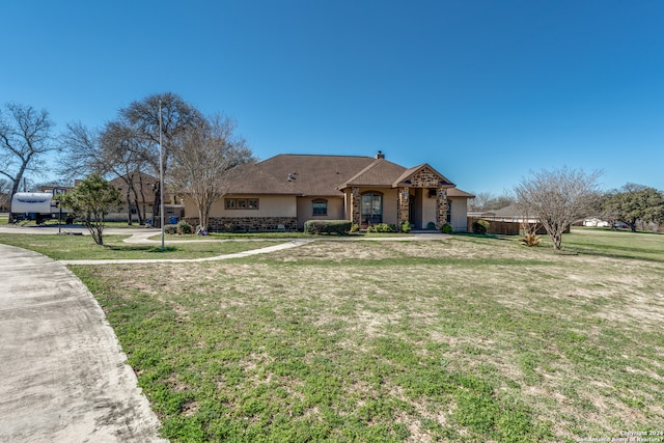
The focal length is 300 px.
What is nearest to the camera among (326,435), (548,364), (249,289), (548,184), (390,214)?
(326,435)

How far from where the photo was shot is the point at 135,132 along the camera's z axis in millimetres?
29188

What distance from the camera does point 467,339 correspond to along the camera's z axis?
459 cm

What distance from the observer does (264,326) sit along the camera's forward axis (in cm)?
491

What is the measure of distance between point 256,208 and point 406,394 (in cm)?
2168

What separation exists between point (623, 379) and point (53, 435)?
227 inches

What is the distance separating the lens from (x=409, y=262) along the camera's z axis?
11.6 m

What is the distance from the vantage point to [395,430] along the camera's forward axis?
8.57ft

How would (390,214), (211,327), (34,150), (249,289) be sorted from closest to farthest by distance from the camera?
1. (211,327)
2. (249,289)
3. (390,214)
4. (34,150)

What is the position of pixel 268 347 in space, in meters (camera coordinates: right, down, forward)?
(-0.87, 1.71, 4.14)

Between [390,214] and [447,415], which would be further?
[390,214]

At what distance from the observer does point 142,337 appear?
14.2 feet

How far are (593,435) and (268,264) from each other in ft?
30.6

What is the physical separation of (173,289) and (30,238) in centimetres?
1687

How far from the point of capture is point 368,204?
23.5m

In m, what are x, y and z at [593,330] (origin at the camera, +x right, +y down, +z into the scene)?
(4.37, 1.82, 5.06)

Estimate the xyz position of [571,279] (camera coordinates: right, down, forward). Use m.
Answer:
(7.16, 1.74, 9.09)

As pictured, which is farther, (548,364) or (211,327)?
(211,327)

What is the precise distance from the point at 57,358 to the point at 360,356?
12.2ft

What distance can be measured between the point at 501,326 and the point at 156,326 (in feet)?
18.6

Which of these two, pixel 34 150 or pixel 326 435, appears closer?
pixel 326 435

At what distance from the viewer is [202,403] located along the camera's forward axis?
291 cm

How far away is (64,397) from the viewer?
2.94 meters
